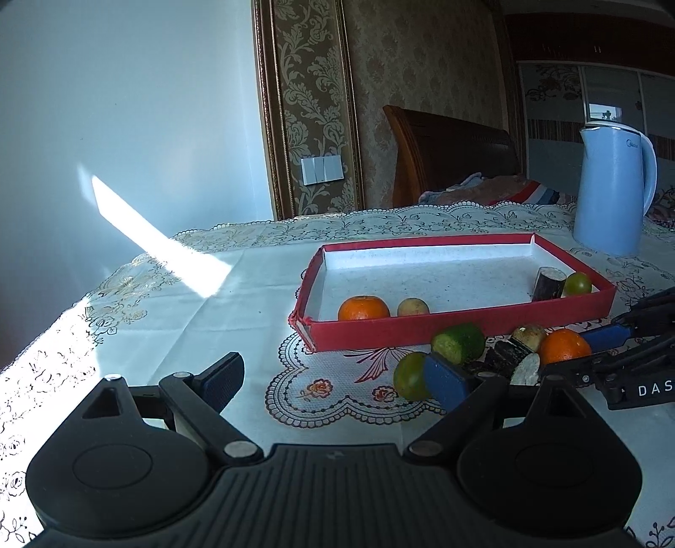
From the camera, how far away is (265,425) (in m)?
0.19

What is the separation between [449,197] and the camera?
3.976ft

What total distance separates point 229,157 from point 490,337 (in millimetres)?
879

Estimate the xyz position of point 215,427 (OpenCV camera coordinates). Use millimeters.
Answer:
(-29, 36, 67)

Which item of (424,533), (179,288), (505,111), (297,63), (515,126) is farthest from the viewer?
(515,126)

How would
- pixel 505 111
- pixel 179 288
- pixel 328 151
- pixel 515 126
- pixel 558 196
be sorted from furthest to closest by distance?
pixel 515 126 > pixel 505 111 > pixel 558 196 > pixel 328 151 > pixel 179 288

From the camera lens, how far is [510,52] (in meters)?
2.23

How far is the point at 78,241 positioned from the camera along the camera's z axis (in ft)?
2.09

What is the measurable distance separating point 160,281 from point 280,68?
77.5 centimetres

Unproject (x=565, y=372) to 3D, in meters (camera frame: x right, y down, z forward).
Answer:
(0.153, 0.061, 0.161)

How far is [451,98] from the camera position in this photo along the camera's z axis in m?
1.62

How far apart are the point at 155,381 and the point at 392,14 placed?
174.7 cm

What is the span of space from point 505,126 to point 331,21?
217.0cm

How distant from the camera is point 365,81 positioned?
1.14m

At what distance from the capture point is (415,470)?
51mm

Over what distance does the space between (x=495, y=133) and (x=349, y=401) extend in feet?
8.36

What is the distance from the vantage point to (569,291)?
0.895ft

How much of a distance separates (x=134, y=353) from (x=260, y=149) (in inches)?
30.32

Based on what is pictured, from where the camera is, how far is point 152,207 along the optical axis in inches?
30.35

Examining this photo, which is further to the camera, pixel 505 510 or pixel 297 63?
pixel 297 63

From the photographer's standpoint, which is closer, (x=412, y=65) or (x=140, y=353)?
(x=140, y=353)

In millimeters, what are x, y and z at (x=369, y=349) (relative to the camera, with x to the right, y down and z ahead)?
(30, 58, 258)

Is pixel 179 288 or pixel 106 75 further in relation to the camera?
pixel 106 75
